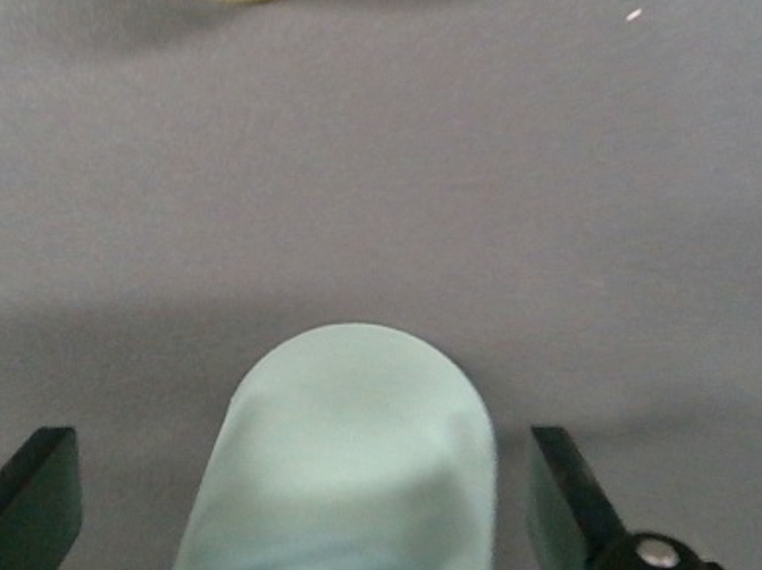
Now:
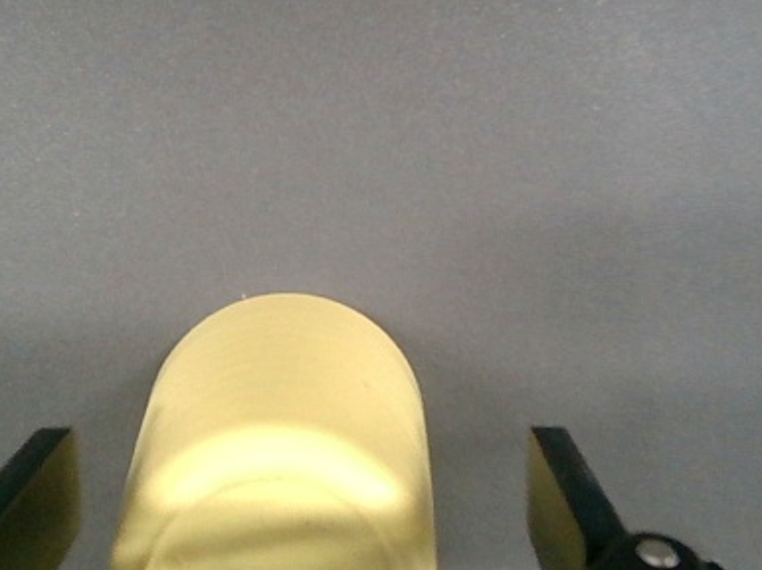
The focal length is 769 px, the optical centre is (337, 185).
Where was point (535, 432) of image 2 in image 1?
on the gripper
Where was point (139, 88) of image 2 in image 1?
out of view
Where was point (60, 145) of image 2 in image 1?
out of view
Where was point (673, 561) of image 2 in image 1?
on the gripper
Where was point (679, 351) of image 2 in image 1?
out of view
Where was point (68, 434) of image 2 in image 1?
on the gripper
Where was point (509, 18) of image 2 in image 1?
out of view
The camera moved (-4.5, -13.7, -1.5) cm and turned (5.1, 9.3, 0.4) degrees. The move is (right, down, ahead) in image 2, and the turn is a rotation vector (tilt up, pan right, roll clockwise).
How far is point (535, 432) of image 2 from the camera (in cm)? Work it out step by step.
Same point in image 1: it moves with the camera, so can't triangulate
Depth ≈ 14.4 cm
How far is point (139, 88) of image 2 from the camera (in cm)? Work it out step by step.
Same point in image 1: out of view, so can't triangulate
Depth ≈ 20.5 cm
